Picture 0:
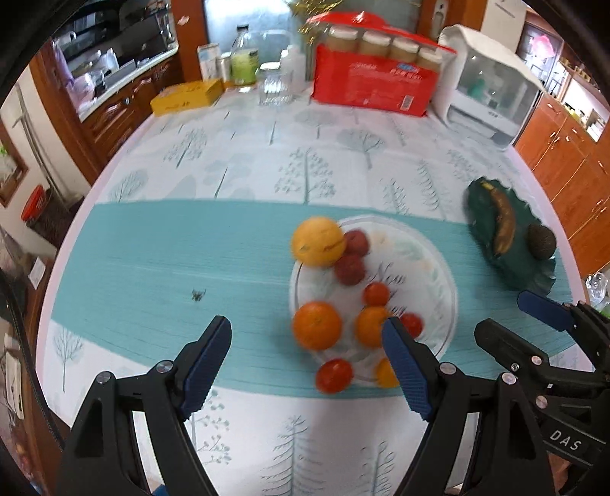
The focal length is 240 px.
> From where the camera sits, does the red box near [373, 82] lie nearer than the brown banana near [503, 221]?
no
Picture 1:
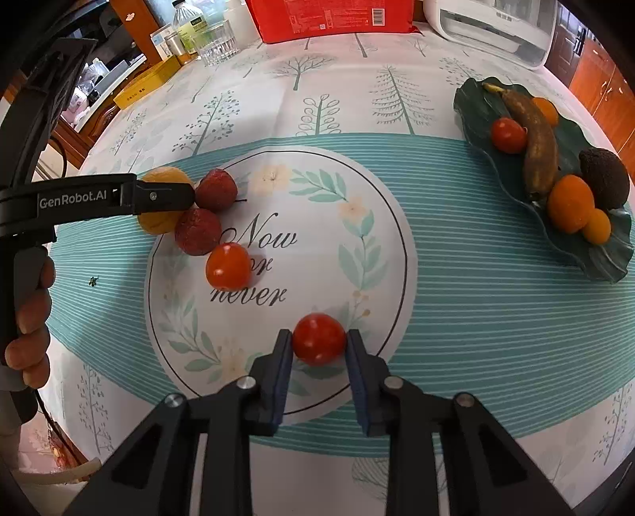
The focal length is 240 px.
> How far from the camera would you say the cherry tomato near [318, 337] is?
roughly 0.108 m
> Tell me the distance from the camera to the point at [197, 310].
roughly 0.149 m
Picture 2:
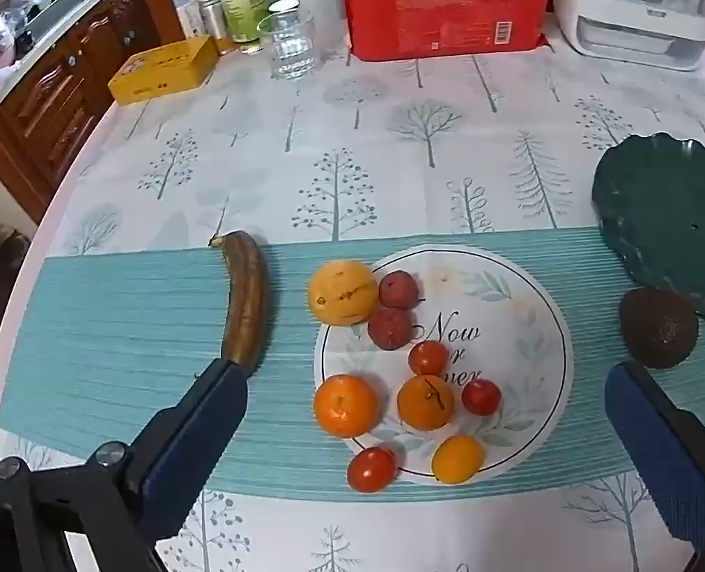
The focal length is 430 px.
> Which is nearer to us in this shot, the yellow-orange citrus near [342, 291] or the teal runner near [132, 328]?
the yellow-orange citrus
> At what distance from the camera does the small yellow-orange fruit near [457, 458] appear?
roughly 0.260 m
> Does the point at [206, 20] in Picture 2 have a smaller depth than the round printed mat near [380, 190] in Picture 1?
no
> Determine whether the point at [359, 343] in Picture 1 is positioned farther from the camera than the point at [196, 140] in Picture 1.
no
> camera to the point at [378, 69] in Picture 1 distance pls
roughly 0.207 m
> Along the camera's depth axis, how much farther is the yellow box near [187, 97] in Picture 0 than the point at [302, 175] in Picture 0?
roughly 0.096 m
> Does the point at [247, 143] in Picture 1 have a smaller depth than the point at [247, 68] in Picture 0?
yes
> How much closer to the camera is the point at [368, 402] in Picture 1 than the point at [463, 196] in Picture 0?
0.257 m
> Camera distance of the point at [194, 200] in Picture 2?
roughly 0.460 m
